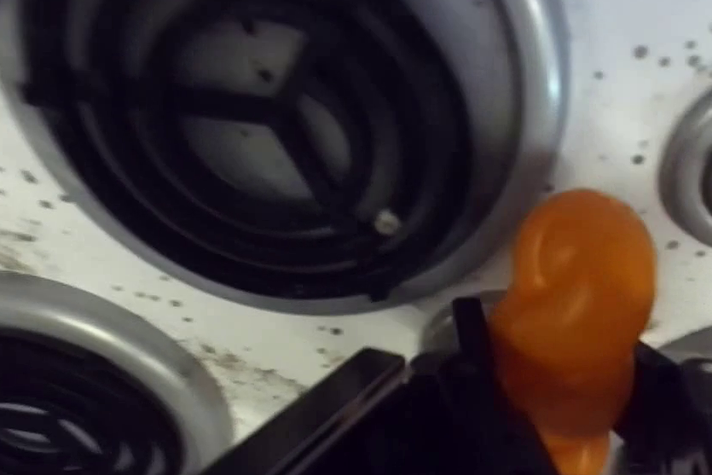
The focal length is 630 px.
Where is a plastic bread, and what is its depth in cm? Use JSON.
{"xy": [583, 276], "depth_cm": 13.5}
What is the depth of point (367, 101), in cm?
14.5
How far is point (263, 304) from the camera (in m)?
0.19
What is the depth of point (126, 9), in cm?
13.6
